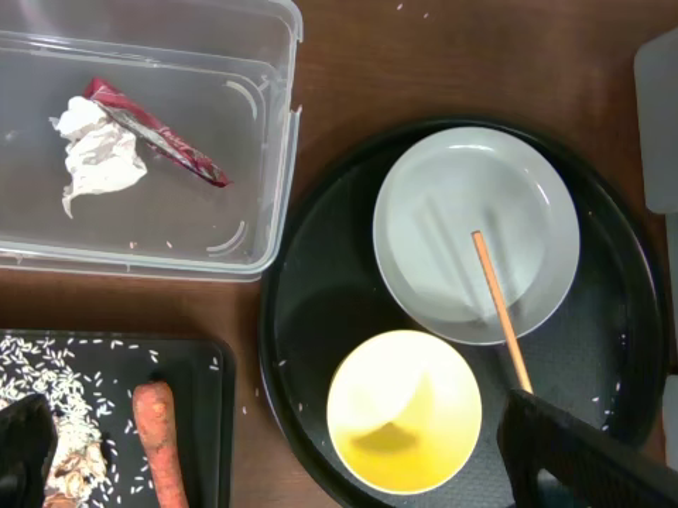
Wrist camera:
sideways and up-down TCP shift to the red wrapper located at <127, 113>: 12 centimetres to the left and 2 centimetres up.
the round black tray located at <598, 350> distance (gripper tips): 43 centimetres.
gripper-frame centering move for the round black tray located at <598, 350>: 29 centimetres to the right and 19 centimetres down.
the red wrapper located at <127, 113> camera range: 35 centimetres.
